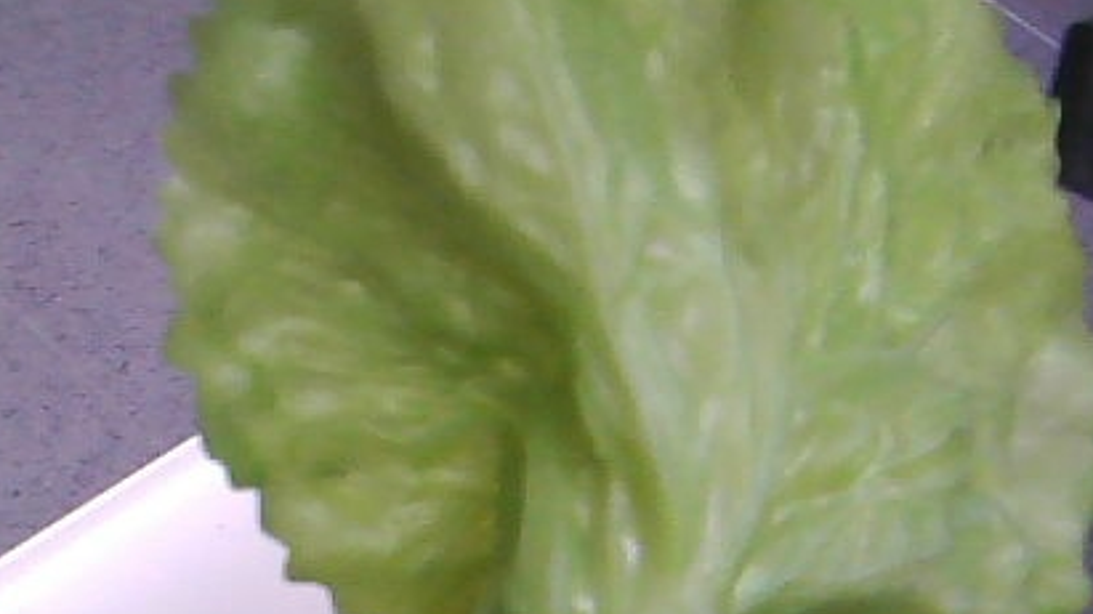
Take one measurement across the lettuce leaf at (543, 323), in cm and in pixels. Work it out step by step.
True size ≈ 8.2 cm
Opposite edges: (222, 459), (1050, 109)
Apparent size = sqrt((1050 - 222)^2 + (459 - 109)^2) = 899 px
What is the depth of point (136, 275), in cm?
55.4
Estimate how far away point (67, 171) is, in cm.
58.1
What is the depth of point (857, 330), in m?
0.11
